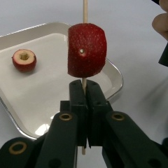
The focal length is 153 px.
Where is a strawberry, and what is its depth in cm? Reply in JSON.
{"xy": [86, 50], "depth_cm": 8.0}
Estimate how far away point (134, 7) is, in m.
0.377
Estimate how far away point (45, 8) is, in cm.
29.4
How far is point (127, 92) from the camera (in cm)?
21.6
